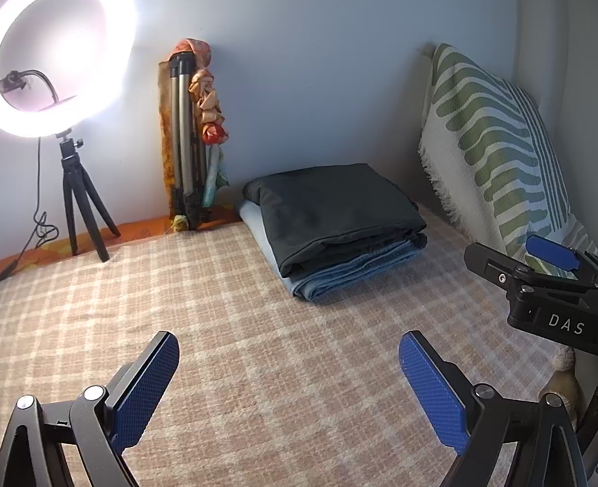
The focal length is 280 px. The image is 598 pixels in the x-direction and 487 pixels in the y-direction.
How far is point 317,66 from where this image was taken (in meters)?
0.460

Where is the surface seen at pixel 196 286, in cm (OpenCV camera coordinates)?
(-13.8, 5.7, 35.6)

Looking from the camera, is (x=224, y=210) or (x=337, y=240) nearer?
(x=337, y=240)

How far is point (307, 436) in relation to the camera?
21.1 cm

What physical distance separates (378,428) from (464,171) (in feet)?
1.790

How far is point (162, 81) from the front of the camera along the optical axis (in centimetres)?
35.3

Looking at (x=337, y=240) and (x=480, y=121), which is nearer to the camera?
(x=337, y=240)

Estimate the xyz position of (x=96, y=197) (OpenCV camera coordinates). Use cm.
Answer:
(-33.8, -8.1, 37.3)

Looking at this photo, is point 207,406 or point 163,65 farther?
point 163,65

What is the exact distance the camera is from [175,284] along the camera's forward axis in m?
0.354

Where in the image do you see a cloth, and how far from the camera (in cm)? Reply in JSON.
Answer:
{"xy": [340, 213], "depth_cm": 42.0}

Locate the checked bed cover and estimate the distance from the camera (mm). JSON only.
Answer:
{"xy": [249, 362], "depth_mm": 274}

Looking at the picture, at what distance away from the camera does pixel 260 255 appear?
0.422 m

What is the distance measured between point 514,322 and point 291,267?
0.260 meters

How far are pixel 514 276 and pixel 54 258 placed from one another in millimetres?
606

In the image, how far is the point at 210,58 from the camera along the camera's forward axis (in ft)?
1.153

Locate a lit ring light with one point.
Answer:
[54,52]

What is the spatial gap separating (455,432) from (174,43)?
519 mm

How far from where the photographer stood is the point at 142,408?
64mm

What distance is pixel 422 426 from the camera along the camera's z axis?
0.707 feet
